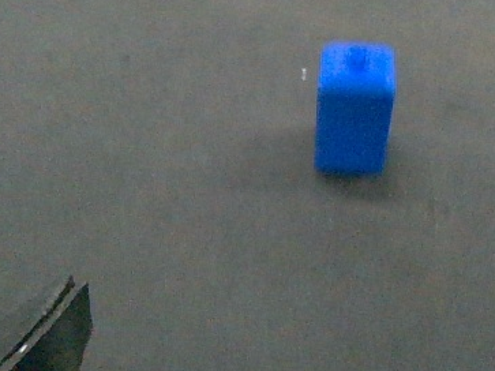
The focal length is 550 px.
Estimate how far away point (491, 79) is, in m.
0.431
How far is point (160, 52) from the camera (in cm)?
47.8
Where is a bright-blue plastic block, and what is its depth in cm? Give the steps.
Pixel: (356, 108)
Opposite edges: (350, 175), (360, 43)
Apparent size = √((360 − 350)² + (175 − 43)²) = 132 px
True size ≈ 8.4 cm
Depth = focal length × true size ÷ apparent size = 550 × 8.4 ÷ 132 = 35.0 cm
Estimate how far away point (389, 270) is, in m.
0.308
